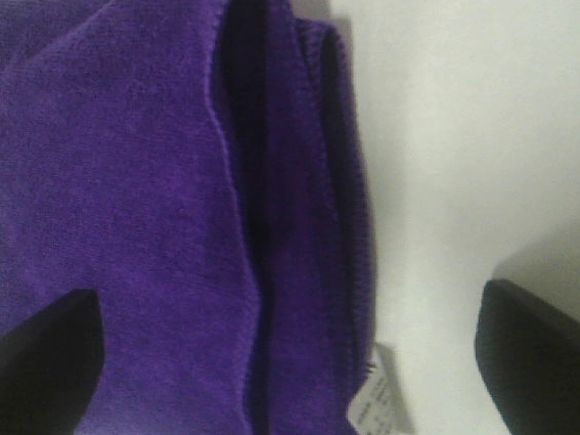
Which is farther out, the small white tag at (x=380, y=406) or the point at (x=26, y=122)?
point at (x=26, y=122)
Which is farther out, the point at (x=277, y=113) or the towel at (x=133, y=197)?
towel at (x=133, y=197)
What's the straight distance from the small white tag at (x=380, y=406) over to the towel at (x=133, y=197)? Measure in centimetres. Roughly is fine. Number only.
10
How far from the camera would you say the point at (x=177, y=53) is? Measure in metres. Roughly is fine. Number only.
0.14
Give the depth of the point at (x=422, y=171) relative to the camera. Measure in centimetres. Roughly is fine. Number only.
13
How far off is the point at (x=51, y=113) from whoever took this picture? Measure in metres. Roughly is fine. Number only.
0.17
